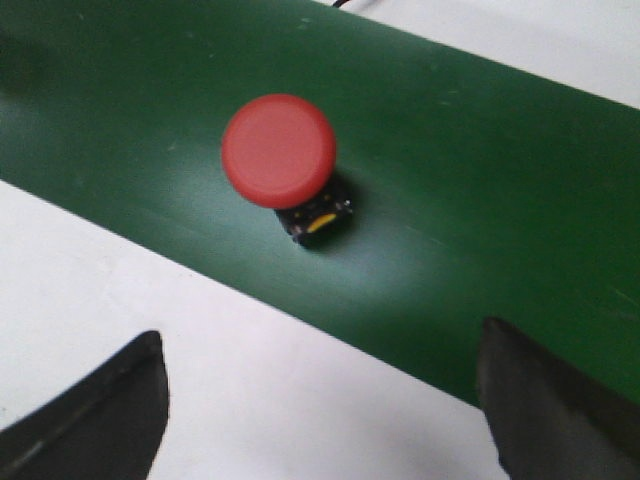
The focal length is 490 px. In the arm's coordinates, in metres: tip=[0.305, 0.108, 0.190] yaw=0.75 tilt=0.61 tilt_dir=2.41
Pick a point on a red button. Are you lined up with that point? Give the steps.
Red button: pixel (278, 140)
Where the gripper would land if it went straight down: (347, 357)
Gap right in the picture ≈ -0.017 m
Gap up in the picture ≈ 0.072 m
Picture right, in the arm's axes = (cos(yaw), sin(yaw)) = (cos(0.75), sin(0.75)) = (0.732, 0.682)
Picture up, in the arm's axes = (-sin(yaw), cos(yaw)) = (-0.682, 0.732)
Move = gap right · picture right + gap up · picture up = -0.017 · (0.732, 0.682) + 0.072 · (-0.682, 0.732) = (-0.062, 0.041) m
New position = tip + move = (0.305, 0.108) + (-0.062, 0.041) = (0.243, 0.149) m
Distance to move = √((-0.062)² + 0.041²) = 0.074 m
Lined up (within 0.02 m)? 0.074 ≥ 0.02, so no
